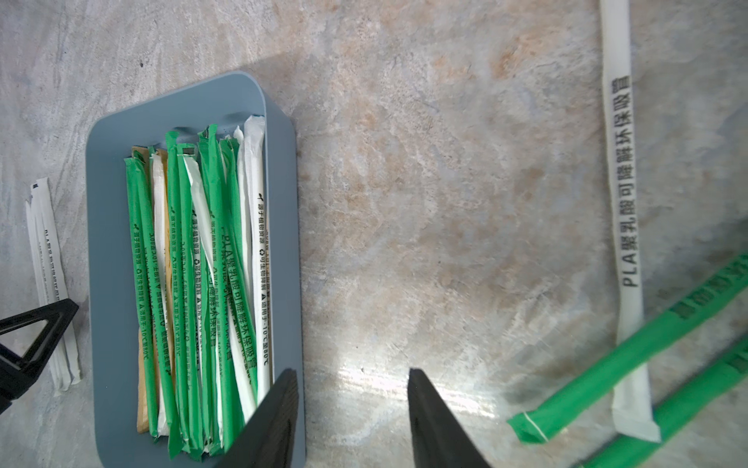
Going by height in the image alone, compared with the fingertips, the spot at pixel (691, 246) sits higher.
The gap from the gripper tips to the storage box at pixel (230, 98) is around 7.2 inches.
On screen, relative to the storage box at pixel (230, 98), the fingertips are lower.
